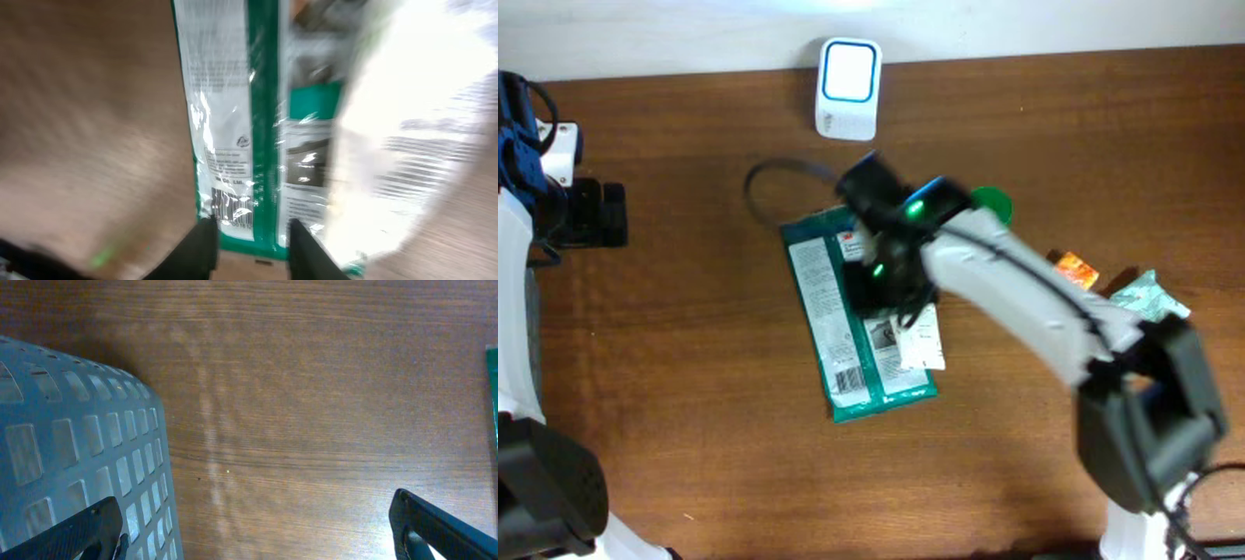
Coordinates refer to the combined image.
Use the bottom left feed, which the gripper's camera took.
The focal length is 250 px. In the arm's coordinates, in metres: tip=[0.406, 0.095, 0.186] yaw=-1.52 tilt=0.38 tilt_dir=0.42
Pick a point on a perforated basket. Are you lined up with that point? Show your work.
Perforated basket: pixel (70, 436)
Spot straight below the gripper: (273, 432)
Offset right in the image ~ -0.106 m
Offset up in the image ~ 0.019 m
Image right, in the arm's axes = (cos(yaw), sin(yaw)) = (cos(-1.52), sin(-1.52)) = (0.051, -0.999)
Image up, in the arm's axes = (-sin(yaw), cos(yaw)) = (0.999, 0.051)
Move = offset right * image right + offset up * image up = -0.106 * (0.051, -0.999) + 0.019 * (0.999, 0.051) = (0.014, 0.107) m
New position = tip + move = (0.406, 0.095) + (0.014, 0.107) = (0.420, 0.202) m
Distance to move = sqrt(0.014**2 + 0.107**2) = 0.108 m
Lined up (within 0.02 m)? 0.108 >= 0.02, so no
